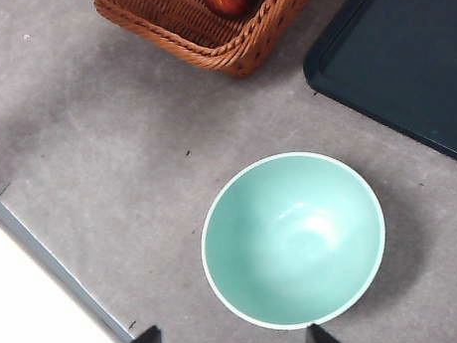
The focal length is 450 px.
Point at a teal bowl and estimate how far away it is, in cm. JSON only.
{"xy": [293, 234], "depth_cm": 34.2}
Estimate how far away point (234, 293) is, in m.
0.306
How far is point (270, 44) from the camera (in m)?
0.391
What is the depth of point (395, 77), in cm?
35.2
